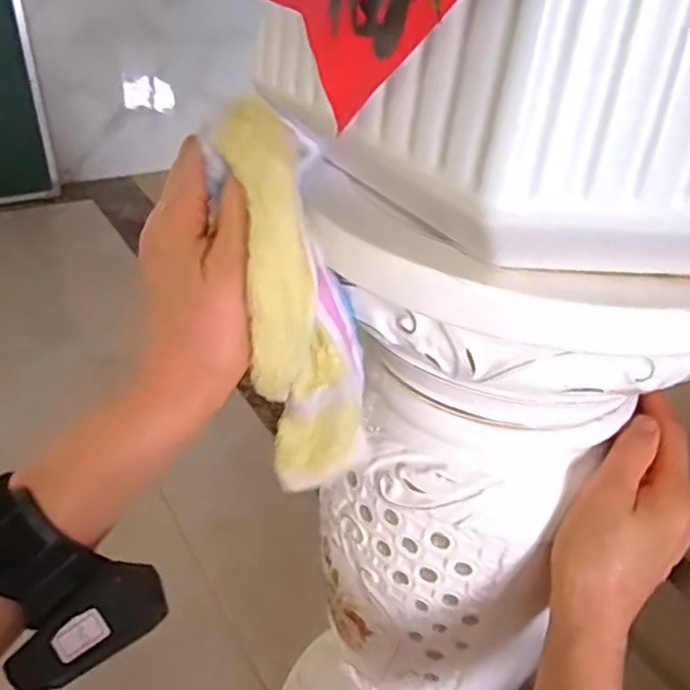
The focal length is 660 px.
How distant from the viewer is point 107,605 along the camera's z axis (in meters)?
0.295

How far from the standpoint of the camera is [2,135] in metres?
1.926

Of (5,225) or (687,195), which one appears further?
(5,225)

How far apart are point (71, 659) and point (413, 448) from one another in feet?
0.661

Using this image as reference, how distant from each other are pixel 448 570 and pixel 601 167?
0.876 feet

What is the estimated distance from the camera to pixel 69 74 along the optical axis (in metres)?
2.098

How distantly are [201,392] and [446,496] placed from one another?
0.153 metres

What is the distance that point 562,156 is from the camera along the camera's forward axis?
0.691ft

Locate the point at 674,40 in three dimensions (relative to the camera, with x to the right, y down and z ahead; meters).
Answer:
(0.097, -0.089, 0.194)

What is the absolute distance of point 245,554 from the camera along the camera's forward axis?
977 millimetres

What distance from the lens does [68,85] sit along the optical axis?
211.6 cm

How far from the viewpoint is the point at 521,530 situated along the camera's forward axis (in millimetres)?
375

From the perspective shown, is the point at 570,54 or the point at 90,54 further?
the point at 90,54

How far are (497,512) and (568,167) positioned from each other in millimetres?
219

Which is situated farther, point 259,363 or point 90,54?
point 90,54

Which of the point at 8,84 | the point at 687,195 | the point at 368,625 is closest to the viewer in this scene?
the point at 687,195

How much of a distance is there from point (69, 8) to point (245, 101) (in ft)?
6.706

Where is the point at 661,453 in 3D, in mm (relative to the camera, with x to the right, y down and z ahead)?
(181, 62, 378)

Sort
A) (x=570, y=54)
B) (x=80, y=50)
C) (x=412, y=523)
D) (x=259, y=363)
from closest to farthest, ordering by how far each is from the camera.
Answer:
(x=570, y=54), (x=259, y=363), (x=412, y=523), (x=80, y=50)

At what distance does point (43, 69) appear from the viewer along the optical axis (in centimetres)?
201.3

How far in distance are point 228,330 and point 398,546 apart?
188mm

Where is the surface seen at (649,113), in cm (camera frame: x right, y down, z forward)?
(9.4, -7.2, 20.5)

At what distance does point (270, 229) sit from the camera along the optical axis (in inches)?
10.88
